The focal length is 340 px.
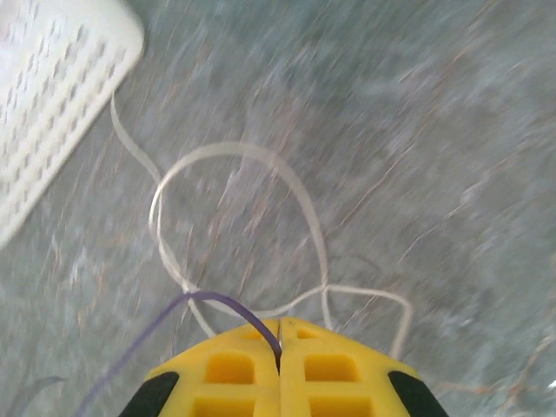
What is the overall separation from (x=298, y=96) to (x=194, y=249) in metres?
0.100

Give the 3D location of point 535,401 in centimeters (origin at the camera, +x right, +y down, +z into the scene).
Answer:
(9.3, 7.2, 12.4)

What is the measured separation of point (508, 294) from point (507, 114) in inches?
2.80

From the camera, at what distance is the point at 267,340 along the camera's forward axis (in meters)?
0.078

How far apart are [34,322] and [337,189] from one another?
23.3 centimetres

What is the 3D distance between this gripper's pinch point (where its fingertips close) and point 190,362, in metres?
0.032

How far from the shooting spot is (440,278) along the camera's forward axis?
13.9 cm

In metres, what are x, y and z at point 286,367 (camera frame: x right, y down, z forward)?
(0.001, 0.031, 0.065)

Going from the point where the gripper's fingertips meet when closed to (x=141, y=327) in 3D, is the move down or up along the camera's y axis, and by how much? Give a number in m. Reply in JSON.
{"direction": "down", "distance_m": 0.037}

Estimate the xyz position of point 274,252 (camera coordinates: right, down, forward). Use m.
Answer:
(-0.004, 0.023, 0.170)

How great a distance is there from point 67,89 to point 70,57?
0.98 inches

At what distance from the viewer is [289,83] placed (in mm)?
174

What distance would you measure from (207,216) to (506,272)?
0.142 meters

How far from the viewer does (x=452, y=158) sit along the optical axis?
0.465 ft

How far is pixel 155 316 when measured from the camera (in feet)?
0.642

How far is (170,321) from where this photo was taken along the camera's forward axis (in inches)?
7.52

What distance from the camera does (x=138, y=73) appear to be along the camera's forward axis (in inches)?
8.56

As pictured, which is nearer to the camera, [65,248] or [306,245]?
[306,245]

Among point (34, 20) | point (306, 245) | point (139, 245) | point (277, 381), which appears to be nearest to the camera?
point (277, 381)

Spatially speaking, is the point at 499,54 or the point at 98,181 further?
the point at 98,181

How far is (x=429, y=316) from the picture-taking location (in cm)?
14.0

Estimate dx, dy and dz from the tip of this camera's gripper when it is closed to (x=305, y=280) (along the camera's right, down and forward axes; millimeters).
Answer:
(11, 0, 69)

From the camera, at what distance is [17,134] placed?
251mm

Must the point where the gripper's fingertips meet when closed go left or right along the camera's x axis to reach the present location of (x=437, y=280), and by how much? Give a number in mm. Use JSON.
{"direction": "right", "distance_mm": 64}

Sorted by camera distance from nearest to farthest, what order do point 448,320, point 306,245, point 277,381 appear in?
point 277,381
point 448,320
point 306,245

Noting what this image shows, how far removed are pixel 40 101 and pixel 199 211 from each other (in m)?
0.162

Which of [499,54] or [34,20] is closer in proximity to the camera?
[499,54]
